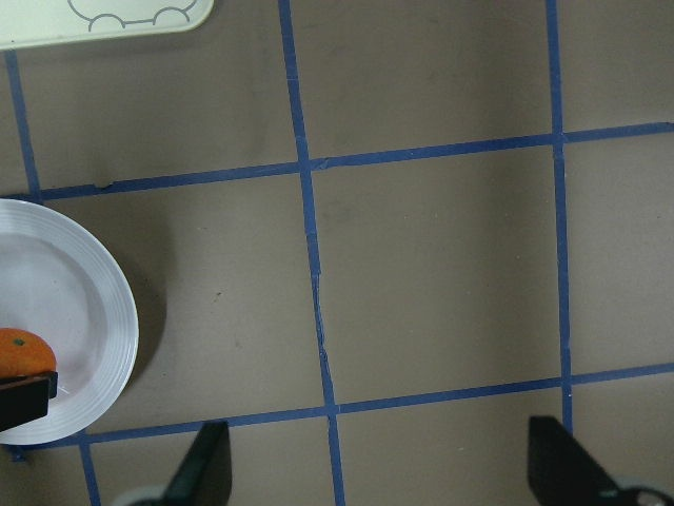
Find the left/right offset of the plate seen at column 66, row 292 relative to the tips of the gripper. Answer in m. Roughly is fine.
left 0.27 metres
What's the distance between the gripper's fingertips and the orange? Answer in m. Roughly is fine.
0.36 metres
Along the approach direction, how far is the plate seen at column 66, row 292 past the fingertips? Answer in m. Roughly is fine.
0.29 metres
